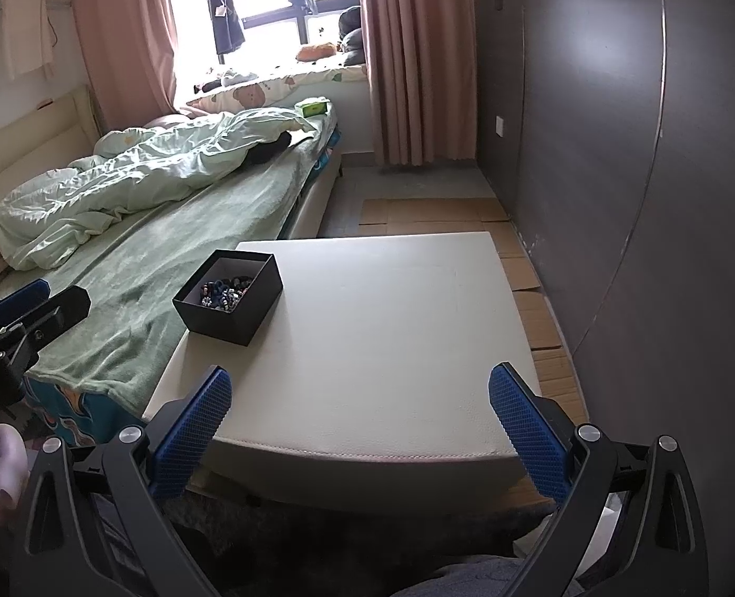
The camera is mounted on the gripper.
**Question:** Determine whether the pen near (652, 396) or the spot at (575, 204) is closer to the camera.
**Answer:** I can't spot any pen.

**Question:** how far past the spot at (238, 401) is the desk near (385, 318), depth-wise
I need it in centimeters.
**Answer:** About 7.5cm.

**Question:** what is distance of the spot at (386, 536) to the camera
I need it in centimeters.
**Answer:** It's 51.6cm away.

